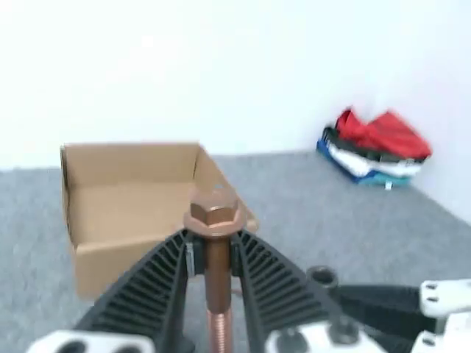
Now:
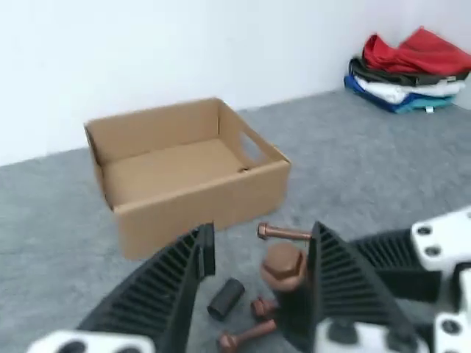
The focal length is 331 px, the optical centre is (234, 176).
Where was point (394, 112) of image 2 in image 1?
[357, 183]
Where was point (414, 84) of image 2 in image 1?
[378, 159]
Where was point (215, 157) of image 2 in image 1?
[186, 200]
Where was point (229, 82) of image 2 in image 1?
[210, 128]
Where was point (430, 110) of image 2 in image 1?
[389, 187]
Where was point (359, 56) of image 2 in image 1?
[332, 126]
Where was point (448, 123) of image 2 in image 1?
[402, 202]
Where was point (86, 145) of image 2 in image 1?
[58, 168]
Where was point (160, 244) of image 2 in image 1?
hidden
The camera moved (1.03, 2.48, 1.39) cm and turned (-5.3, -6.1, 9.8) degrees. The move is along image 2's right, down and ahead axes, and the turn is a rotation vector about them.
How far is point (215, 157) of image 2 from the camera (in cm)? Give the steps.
Match in image 1: (186, 200)
Lens distortion: small
With the camera's turn undone = (186, 200) rotated by (5.3, 6.1, -9.8) degrees = (224, 174)
Disparity in y = 174 - 157 = 17 px
Pixels from centre = 174 - 176 = -2 px
Depth = (focal length × move down - pixels from centre × move ahead) / disparity = (331 × 2.48 - (-2) × 1.39) / 17 = (820.88 - (-2.78)) / 17 = 823.66 / 17 = 48.5 cm
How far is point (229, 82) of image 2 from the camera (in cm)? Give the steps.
Match in image 1: (210, 128)
Lens distortion: small
With the camera's turn undone = (210, 128) rotated by (5.3, 6.1, -9.8) degrees = (234, 98)
Disparity in y = 98 - 82 = 16 px
Pixels from centre = 98 - 176 = -78 px
Depth = (focal length × move down - pixels from centre × move ahead) / disparity = (331 × 2.48 - (-78) × 1.39) / 16 = (820.88 - (-108.42)) / 16 = 929.3 / 16 = 58.1 cm
